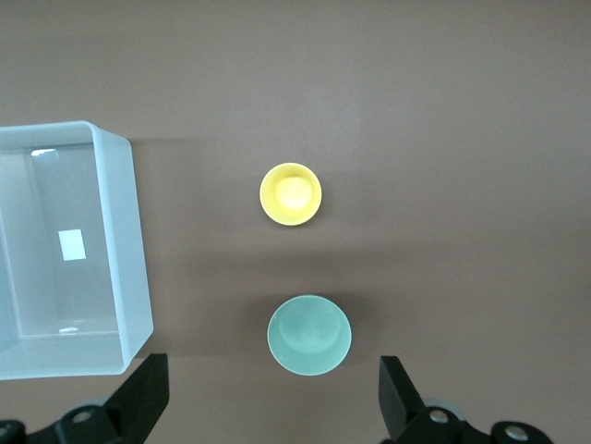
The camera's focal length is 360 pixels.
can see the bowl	yes
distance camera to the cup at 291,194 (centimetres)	51
